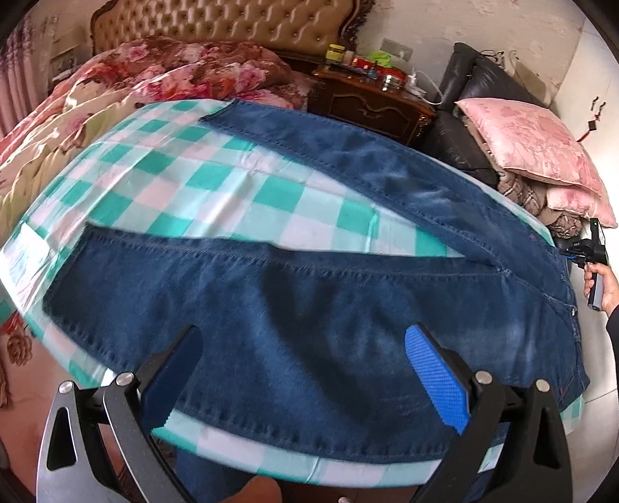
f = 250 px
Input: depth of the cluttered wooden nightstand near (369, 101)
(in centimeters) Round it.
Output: 90 cm
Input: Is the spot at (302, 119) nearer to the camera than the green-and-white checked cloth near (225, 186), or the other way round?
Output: The green-and-white checked cloth near (225, 186)
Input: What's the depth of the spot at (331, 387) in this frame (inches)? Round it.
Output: 7 in
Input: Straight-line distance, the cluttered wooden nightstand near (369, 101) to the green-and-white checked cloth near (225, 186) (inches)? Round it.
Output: 35 in
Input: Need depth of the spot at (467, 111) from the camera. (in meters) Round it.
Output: 0.76 m
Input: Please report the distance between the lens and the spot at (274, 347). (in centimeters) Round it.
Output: 20 cm
